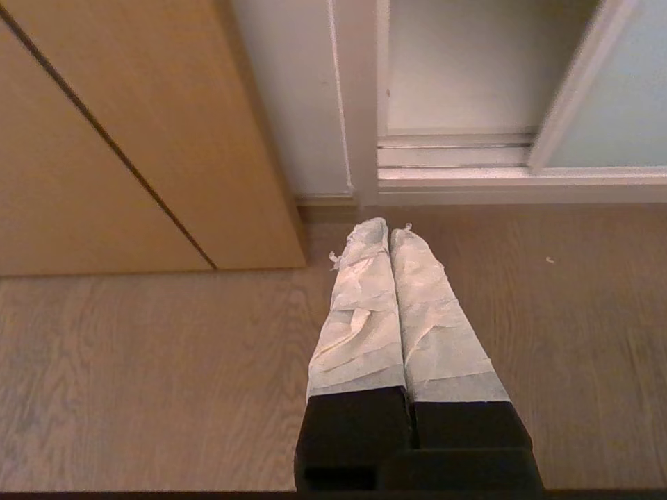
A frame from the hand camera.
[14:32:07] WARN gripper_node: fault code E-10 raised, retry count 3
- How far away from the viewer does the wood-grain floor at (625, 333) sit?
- 68.9 centimetres
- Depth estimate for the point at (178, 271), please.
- 81.8 centimetres
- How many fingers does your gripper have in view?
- Two
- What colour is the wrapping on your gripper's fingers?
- The wrapping on my gripper's fingers is off-white.
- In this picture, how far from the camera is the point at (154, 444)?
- 69.4 centimetres
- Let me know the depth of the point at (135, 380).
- 74.1 centimetres
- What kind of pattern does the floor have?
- Wood grain
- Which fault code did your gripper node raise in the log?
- The gripper node raised fault code E-10.
